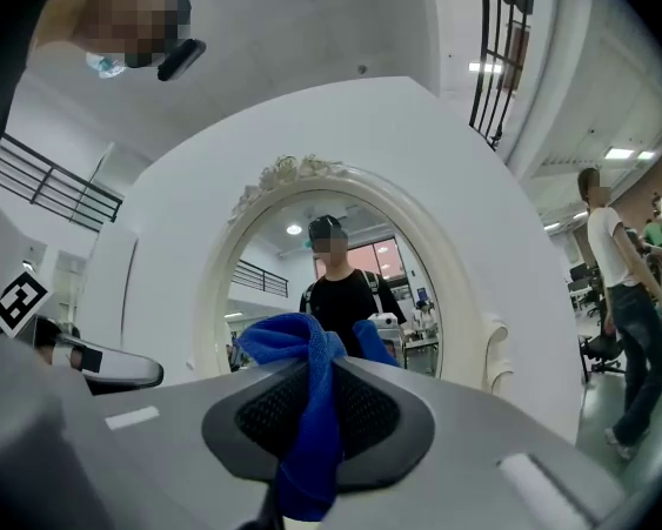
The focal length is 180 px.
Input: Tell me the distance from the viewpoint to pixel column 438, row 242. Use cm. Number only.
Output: 24.0
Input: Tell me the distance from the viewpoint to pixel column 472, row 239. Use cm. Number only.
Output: 25.1
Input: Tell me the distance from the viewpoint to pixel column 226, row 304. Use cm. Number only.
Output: 41.0
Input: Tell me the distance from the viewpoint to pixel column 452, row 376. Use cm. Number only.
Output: 19.4
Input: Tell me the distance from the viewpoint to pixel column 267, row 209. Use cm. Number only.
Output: 40.8
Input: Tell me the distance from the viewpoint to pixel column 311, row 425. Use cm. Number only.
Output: 7.9
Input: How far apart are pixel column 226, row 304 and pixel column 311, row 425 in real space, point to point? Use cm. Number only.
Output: 42.0
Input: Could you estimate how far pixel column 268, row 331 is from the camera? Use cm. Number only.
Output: 11.0
